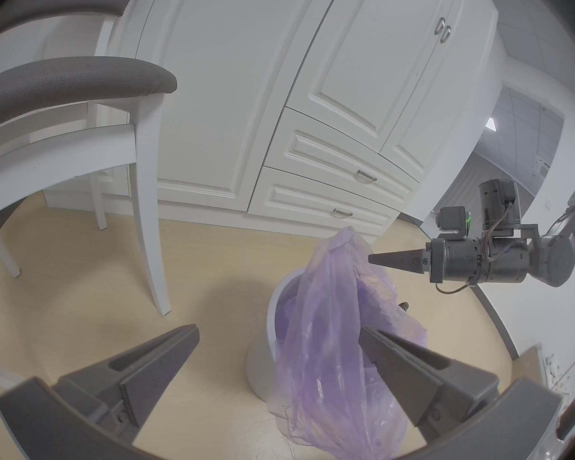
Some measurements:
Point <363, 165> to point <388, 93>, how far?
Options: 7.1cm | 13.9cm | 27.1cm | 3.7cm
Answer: 27.1cm
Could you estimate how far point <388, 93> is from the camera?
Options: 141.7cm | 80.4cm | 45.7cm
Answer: 45.7cm
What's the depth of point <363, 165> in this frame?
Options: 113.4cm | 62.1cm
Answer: 62.1cm
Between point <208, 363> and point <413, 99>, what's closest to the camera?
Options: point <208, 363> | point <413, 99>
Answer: point <208, 363>
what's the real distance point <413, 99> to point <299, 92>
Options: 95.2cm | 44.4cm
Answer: 44.4cm
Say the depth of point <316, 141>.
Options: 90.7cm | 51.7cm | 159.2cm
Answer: 51.7cm
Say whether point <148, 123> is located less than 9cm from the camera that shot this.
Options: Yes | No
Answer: No
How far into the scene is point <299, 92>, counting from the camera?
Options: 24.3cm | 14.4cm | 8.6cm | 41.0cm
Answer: 41.0cm
